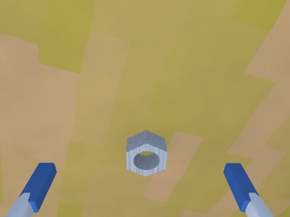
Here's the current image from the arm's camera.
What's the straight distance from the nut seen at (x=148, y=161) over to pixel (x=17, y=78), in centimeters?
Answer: Just about 9.5 cm.
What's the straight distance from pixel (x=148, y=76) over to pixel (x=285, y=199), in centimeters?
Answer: Just about 16.7 cm.
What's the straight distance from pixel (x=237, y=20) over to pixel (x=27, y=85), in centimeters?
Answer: Just about 11.7 cm.
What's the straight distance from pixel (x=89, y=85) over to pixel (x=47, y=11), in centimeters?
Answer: Just about 4.1 cm.
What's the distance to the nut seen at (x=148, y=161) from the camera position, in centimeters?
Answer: 14.2 cm, roughly.
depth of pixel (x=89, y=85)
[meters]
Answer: The depth is 0.117 m.
